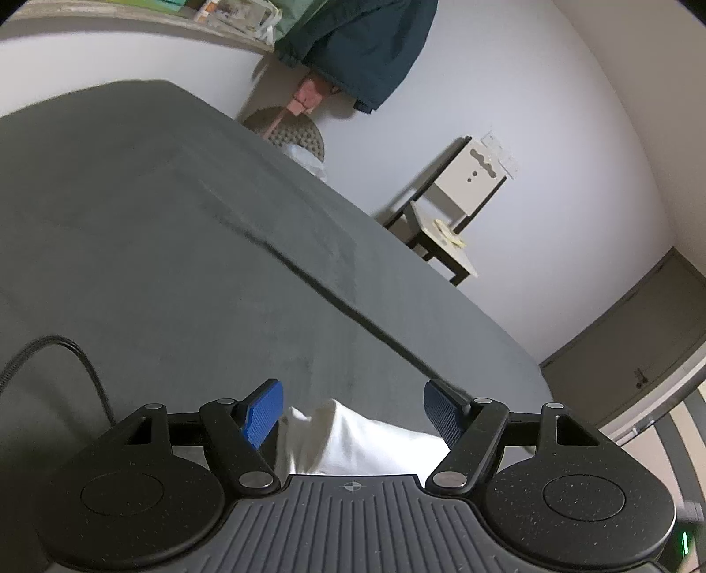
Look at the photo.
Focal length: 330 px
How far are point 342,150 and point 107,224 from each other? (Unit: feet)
5.6
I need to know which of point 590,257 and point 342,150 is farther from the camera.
point 590,257
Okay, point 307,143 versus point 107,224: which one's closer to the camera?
point 107,224
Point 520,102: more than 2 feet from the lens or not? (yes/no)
yes
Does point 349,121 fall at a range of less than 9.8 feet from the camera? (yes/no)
yes
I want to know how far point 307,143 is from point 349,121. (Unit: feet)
0.9
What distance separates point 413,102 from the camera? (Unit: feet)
5.0
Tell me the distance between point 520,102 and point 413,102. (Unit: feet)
2.2
